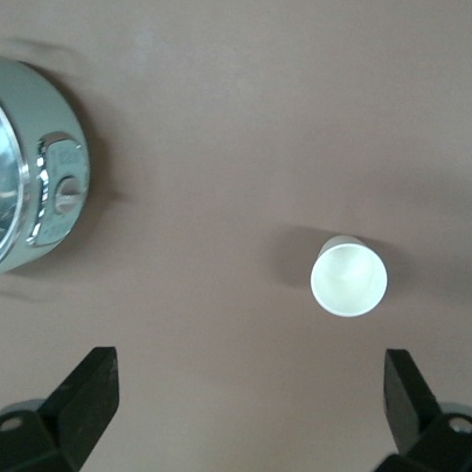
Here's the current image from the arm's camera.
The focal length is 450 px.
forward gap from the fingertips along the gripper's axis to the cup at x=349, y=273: 323mm.
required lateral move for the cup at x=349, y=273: Right.
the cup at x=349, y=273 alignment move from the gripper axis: 86mm right and 43mm down.
